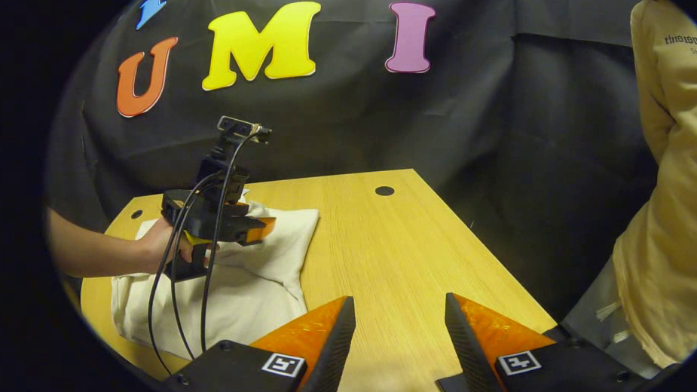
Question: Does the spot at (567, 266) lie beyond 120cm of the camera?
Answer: Nope.

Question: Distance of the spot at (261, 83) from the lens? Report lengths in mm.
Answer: 644mm.

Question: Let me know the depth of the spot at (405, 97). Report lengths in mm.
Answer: 731mm.

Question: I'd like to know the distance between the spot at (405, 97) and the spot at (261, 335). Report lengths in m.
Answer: 0.814m.

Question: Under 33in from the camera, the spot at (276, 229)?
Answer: Yep.

